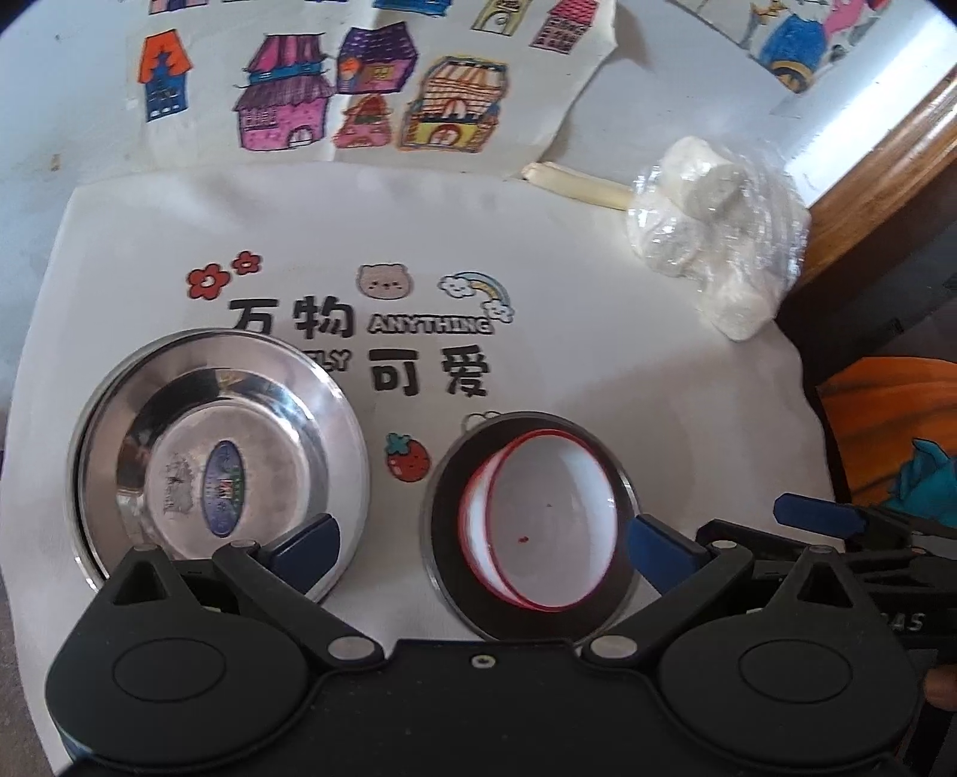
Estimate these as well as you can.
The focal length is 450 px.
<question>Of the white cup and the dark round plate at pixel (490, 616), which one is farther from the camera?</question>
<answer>the white cup</answer>
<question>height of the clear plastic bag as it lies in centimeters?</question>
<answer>15.2 cm</answer>
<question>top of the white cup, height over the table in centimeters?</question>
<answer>7.3 cm</answer>
